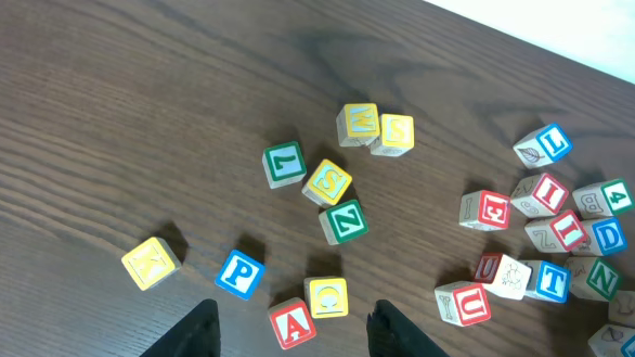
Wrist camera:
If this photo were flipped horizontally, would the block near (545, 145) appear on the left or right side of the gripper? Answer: left
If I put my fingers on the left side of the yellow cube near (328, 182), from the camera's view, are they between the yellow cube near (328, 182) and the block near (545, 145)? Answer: no
